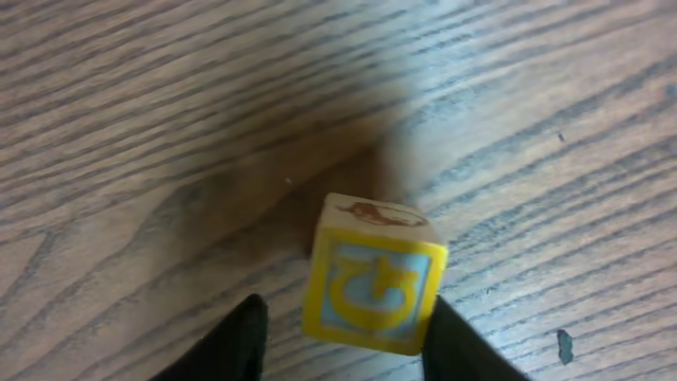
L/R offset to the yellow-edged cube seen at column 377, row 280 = Right by 0.9 cm
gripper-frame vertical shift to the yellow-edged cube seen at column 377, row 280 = Up by 2.0 cm
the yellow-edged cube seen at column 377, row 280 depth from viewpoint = 7.8 cm
